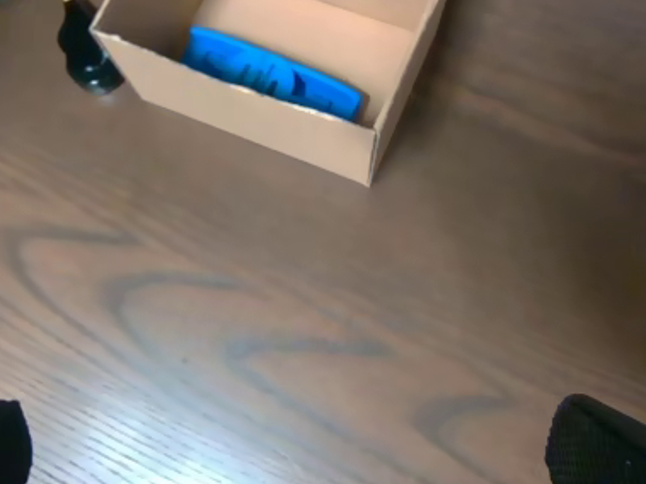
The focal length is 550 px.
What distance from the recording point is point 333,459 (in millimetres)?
366

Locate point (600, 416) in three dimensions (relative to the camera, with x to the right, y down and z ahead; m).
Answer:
(0.041, 0.026, 0.086)

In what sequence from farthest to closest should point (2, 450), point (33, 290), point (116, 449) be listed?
point (33, 290) → point (116, 449) → point (2, 450)

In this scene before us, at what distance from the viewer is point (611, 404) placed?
0.37 m

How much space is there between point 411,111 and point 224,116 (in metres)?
0.14

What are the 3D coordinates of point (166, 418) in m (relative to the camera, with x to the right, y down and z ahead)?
(-0.108, 0.121, 0.374)

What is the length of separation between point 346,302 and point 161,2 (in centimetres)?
25.3

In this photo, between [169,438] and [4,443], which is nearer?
[4,443]

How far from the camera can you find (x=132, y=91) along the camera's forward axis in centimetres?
42.7

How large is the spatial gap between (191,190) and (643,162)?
325 millimetres

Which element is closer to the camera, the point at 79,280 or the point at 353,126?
the point at 353,126

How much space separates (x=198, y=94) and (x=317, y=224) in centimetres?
12.2

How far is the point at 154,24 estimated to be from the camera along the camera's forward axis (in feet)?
1.28

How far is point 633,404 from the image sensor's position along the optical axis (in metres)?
0.37

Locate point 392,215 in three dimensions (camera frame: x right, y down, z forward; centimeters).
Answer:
(4.9, -1.9, 40.1)

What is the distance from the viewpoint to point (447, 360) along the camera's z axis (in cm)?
37.9

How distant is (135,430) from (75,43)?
0.968ft

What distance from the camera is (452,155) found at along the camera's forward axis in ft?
1.34

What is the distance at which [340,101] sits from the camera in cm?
40.2

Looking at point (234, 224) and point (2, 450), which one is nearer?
point (2, 450)

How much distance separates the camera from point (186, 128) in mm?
419

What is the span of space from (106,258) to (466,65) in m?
0.31

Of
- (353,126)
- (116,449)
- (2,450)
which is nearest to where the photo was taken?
(2,450)
